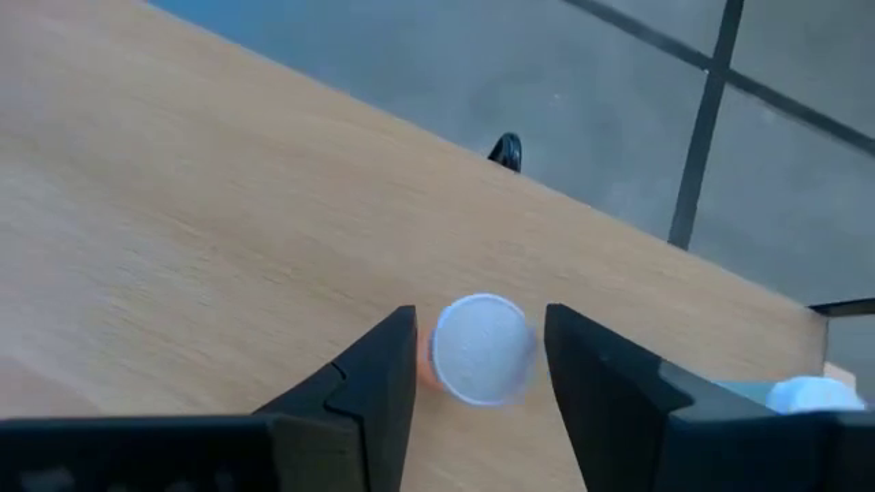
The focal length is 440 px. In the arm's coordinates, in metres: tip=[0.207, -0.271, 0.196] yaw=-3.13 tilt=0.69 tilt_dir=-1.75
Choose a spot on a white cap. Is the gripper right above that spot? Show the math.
White cap: at (479, 347)
Going straight down, the gripper lands at: (489, 321)
Gap right in the picture ≈ -0.003 m
Gap up in the picture ≈ -0.007 m
Picture right, in the arm's axes = (cos(yaw), sin(yaw)) = (cos(-3.13), sin(-3.13)) = (-1.000, -0.012)
Picture up, in the arm's axes = (-sin(yaw), cos(yaw)) = (0.012, -1.000)
Move = gap right × picture right + gap up × picture up = -0.003 × (-1.000, -0.012) + (-0.007) × (0.012, -1.000) = (0.003, 0.007) m
Target = tip + move = (0.207, -0.271) + (0.003, 0.007) = (0.210, -0.264) m
Length of the move = √(0.003² + 0.007²) = 0.008 m
Lined up (within 0.02 m)? 0.008 < 0.02, so yes
